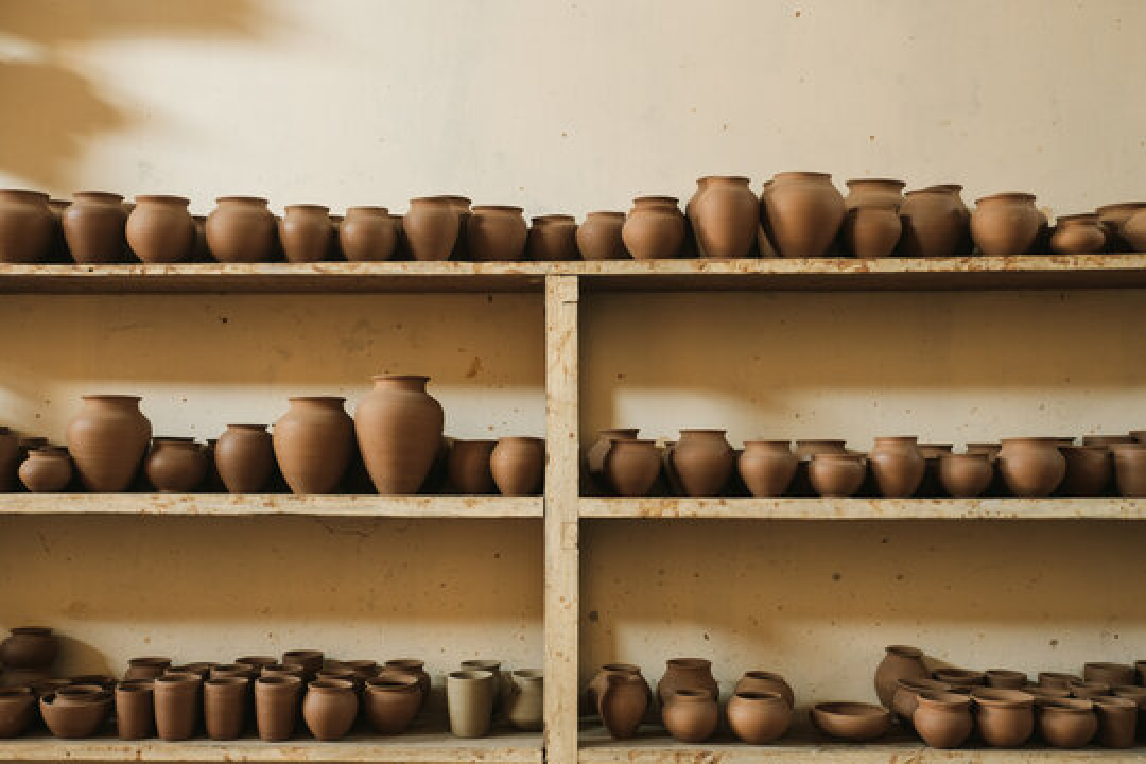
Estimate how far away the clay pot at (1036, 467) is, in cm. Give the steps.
Opposite edges: (998, 465), (1066, 465)
Actual span ≈ 19.1 cm
Span in the image = 1066 - 998 = 68 px
Focal length ≈ 930 px
Distance from the camera = focal length × actual span / span in the image = 930 × 19.1 / 68 = 261.2 cm
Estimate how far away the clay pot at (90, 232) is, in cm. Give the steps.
Opposite edges: (94, 191), (94, 264)
Actual span ≈ 21.7 cm
Span in the image = 264 - 191 = 73 px
Distance from the camera = focal length × actual span / span in the image = 930 × 21.7 / 73 = 276.5 cm
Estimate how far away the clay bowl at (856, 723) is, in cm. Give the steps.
Opposite edges: (811, 718), (891, 722)
Actual span ≈ 22.6 cm
Span in the image = √((891 - 811)² + (722 - 718)²) = 80 px
Distance from the camera = focal length × actual span / span in the image = 930 × 22.6 / 80 = 262.7 cm
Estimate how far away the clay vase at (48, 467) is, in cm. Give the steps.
Opposite edges: (17, 470), (72, 470)
Actual span ≈ 15.7 cm
Span in the image = 72 - 17 = 55 px
Distance from the camera = focal length × actual span / span in the image = 930 × 15.7 / 55 = 265.5 cm
